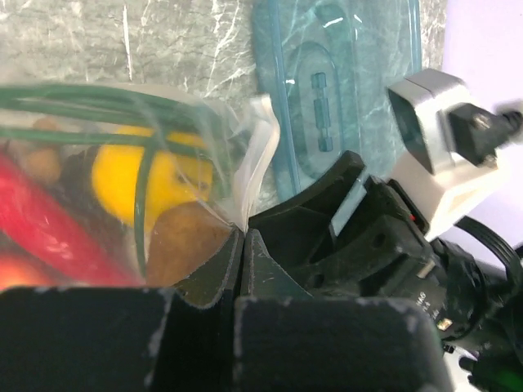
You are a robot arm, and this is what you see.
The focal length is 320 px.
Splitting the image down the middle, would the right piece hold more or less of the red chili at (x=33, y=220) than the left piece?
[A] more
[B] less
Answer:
B
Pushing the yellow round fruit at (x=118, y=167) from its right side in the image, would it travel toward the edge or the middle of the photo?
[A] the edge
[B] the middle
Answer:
A
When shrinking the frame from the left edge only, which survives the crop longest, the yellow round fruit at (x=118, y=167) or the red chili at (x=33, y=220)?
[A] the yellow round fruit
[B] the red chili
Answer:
A
